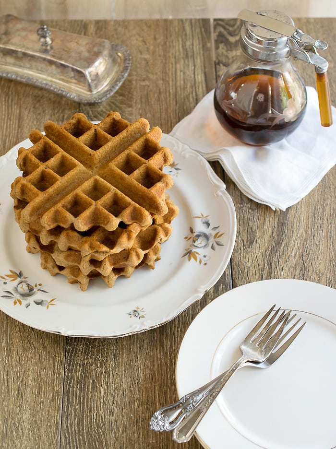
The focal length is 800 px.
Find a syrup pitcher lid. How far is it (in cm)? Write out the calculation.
Location: (266, 39)
Edge pixels: (241, 46), (293, 25)
Span in pixels = √((293 - 241)² + (46 - 25)²) = 56 px
Actual span ≈ 5.9 cm
Distance = focal length × actual span / span in pixels = 800 × 5.9 / 56 = 84.3 cm
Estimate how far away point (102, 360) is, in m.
0.75
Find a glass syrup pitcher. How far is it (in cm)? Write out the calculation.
Location: (269, 80)
Edge pixels: (252, 144), (286, 15)
Span in pixels = √((286 - 252)² + (144 - 15)²) = 133 px
Actual span ≈ 14.6 cm
Distance = focal length × actual span / span in pixels = 800 × 14.6 / 133 = 87.8 cm
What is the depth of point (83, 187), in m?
0.77
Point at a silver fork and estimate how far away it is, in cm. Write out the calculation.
Location: (217, 383)
Edge pixels: (152, 429), (299, 318)
Span in pixels = √((299 - 152)² + (429 - 318)²) = 184 px
Actual span ≈ 16.1 cm
Distance = focal length × actual span / span in pixels = 800 × 16.1 / 184 = 70.0 cm
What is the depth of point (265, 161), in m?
0.91
